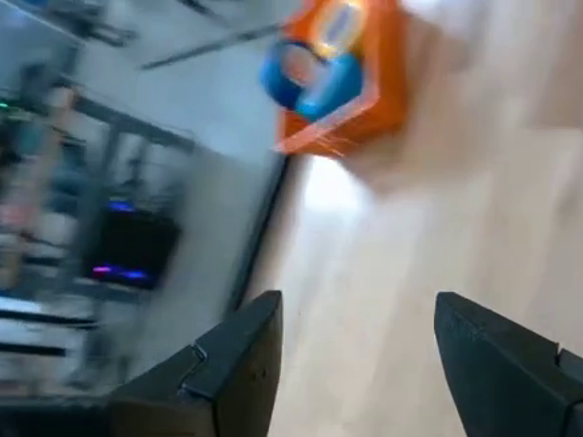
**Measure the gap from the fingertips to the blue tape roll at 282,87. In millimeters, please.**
Approx. 312 mm

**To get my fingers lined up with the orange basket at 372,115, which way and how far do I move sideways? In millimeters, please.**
Right: 28 mm

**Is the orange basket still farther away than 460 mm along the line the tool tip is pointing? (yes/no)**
No

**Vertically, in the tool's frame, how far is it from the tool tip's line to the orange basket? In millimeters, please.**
Up: 36 mm

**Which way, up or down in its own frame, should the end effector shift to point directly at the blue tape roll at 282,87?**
Up

